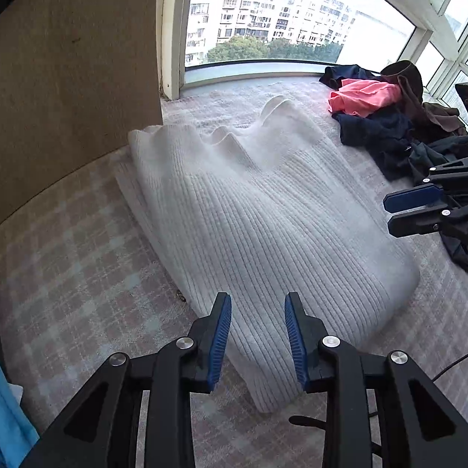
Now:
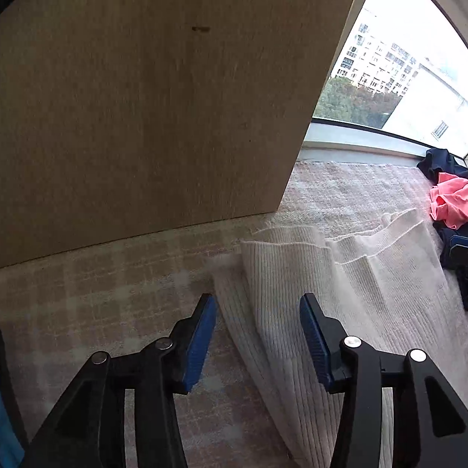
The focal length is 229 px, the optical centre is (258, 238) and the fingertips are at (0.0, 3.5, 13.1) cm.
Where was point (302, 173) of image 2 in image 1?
[187, 104]
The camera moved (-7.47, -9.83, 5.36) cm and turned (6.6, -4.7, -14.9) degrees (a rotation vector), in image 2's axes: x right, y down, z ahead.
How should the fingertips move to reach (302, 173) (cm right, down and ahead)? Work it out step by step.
Match in image 1: (187, 104)
Lens distortion: too large to triangulate
Depth by eye: about 23.5 cm
Right of the camera: about 4.7 cm
Down from the camera: about -7.0 cm
Offset = (right, down, depth) - fingertips = (4.7, -7.0, 23.5) - (0.0, 3.5, 13.1) = (4.7, -10.5, 10.4) cm
Would the fingertips close on that exact spot? no
